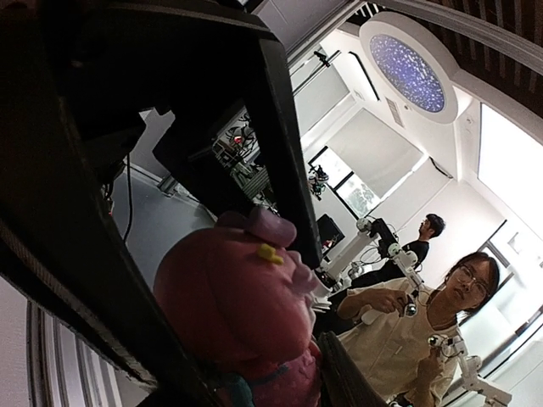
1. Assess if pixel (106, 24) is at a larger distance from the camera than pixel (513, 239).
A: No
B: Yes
A: No
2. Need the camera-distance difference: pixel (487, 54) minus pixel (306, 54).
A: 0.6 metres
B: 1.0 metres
B: 1.0 metres
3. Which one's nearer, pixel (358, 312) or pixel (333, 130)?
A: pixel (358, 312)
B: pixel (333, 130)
A: pixel (358, 312)
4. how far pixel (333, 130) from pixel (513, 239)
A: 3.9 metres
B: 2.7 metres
A: 3.9 metres
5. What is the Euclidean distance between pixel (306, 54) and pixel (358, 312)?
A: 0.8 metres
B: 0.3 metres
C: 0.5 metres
A: 0.8 metres
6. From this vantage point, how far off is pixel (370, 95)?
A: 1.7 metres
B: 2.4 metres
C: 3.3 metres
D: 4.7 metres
D: 4.7 metres
